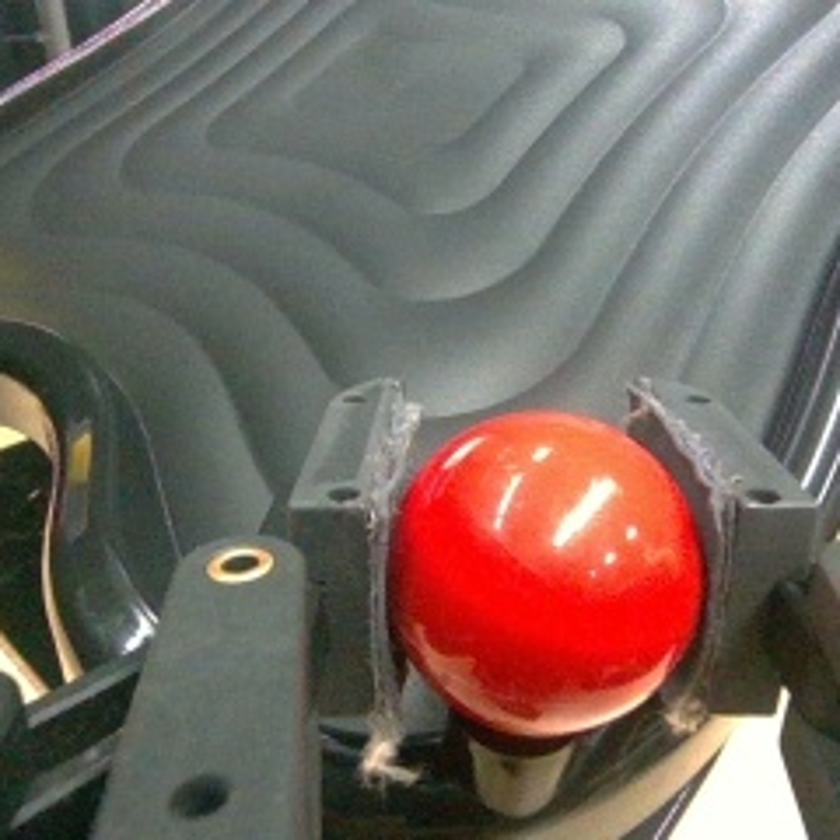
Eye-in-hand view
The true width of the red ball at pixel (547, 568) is 3.2cm.
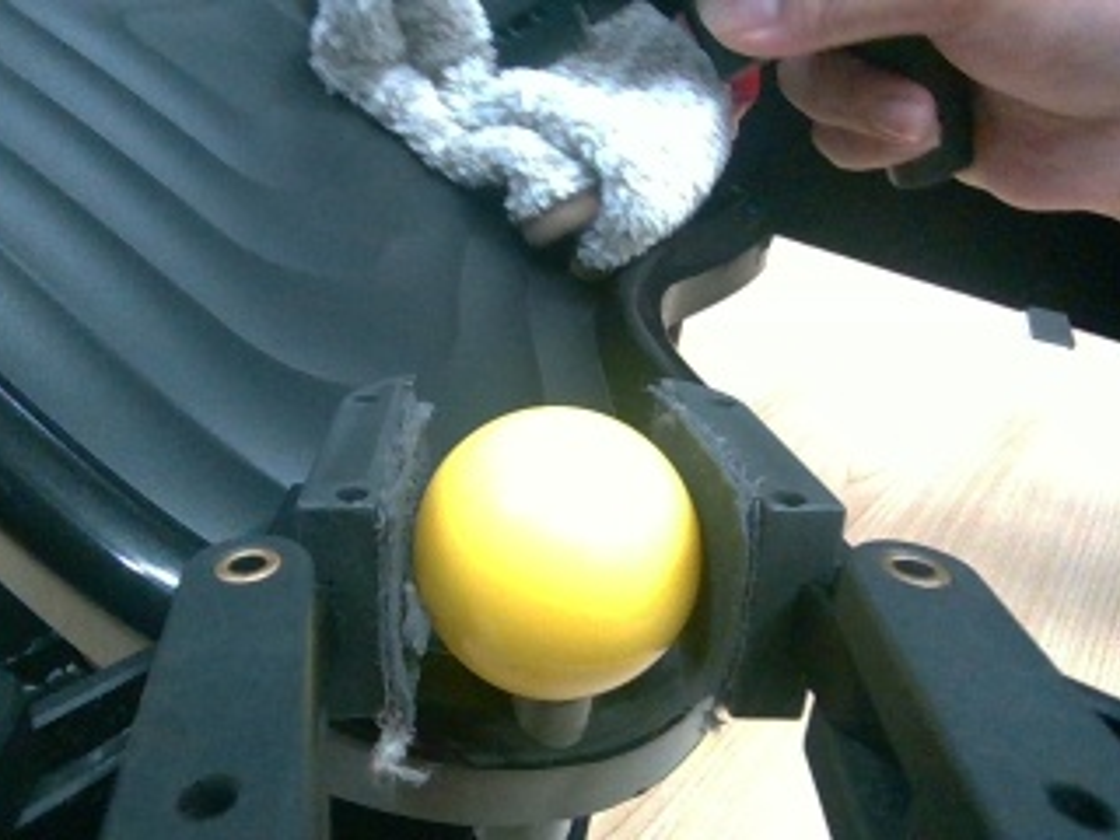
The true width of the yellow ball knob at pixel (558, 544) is 3.2cm.
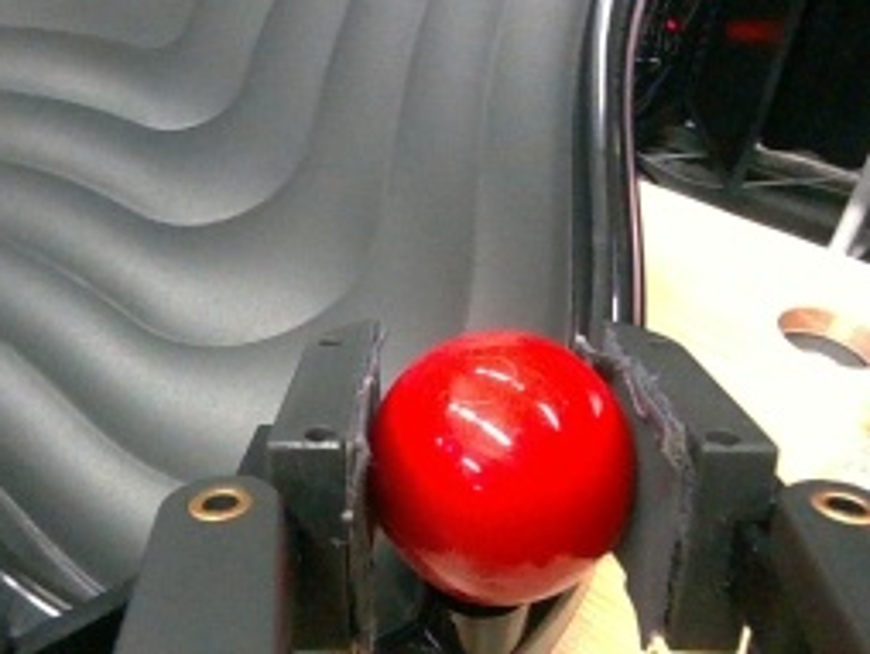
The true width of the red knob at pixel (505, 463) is 3.2cm.
